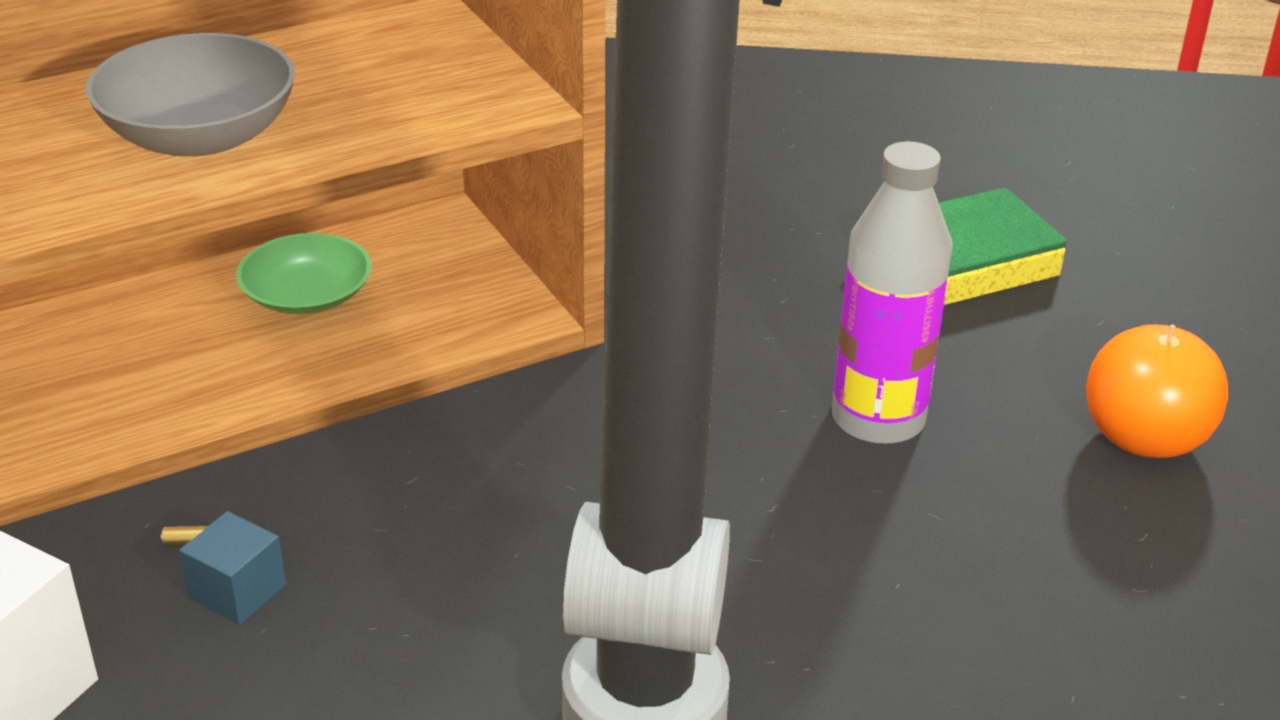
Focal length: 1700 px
Find the distance between the block near (232, 567) and the camera. Answer in centimeters. Format: JSON
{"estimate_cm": 85.3}
Check: the bowl near (304, 272) nearer than 70 cm to camera? Format: JSON
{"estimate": false}
distance camera the spot at pixel (553, 717)
Answer in centimeters. Format: JSON
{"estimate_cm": 82.5}
Which is nearer to us in this shot, the spot at pixel (720, 599) or the bottle near (893, 302)? Format: JSON
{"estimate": "spot at pixel (720, 599)"}
the depth at the spot at pixel (1134, 414), in centimeters? Format: JSON
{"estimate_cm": 95.1}
